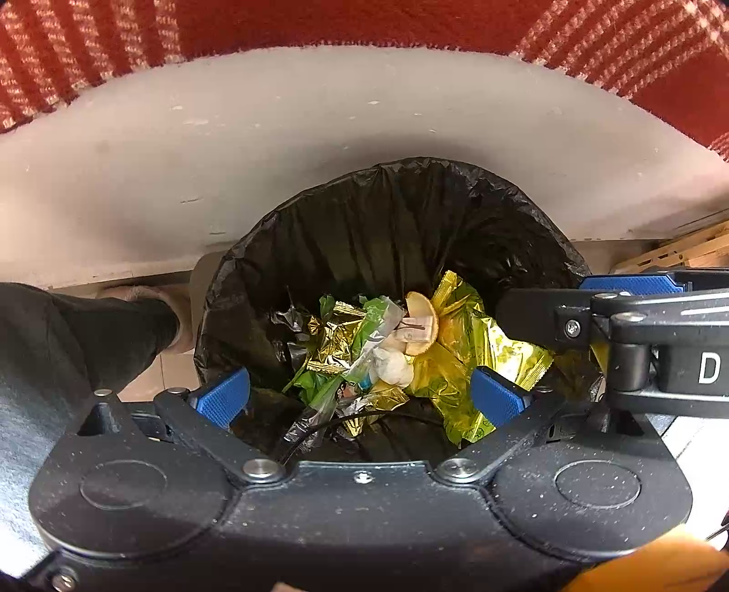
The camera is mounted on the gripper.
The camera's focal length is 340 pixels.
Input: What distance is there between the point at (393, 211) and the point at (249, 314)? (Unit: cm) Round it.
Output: Best guess: 13 cm.
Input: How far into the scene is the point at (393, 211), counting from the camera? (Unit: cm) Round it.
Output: It's roughly 25 cm from the lens.
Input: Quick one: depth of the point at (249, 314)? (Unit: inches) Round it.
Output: It's 9 in away.
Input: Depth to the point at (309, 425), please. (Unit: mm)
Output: Its depth is about 273 mm.
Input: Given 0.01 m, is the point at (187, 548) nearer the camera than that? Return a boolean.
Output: false
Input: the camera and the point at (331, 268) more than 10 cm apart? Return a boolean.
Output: true
